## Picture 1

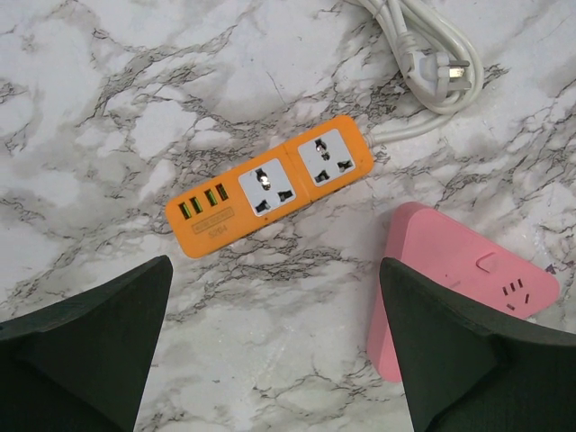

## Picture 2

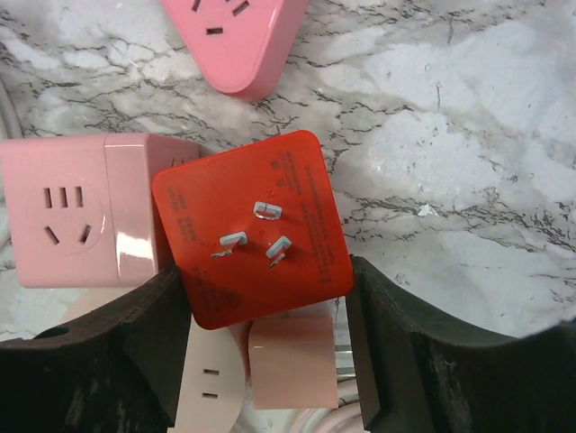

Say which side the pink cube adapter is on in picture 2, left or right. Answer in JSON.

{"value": "left"}

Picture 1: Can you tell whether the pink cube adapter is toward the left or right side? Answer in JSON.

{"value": "right"}

